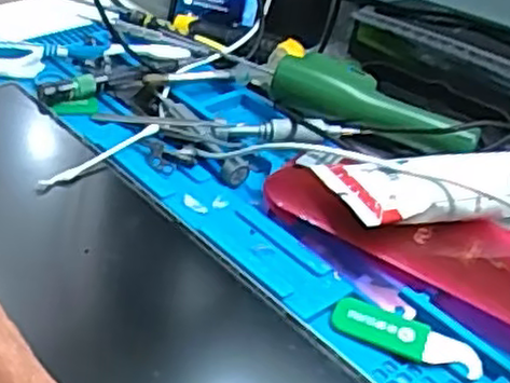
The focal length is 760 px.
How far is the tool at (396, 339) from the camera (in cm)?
37.0
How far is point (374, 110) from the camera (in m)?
0.482
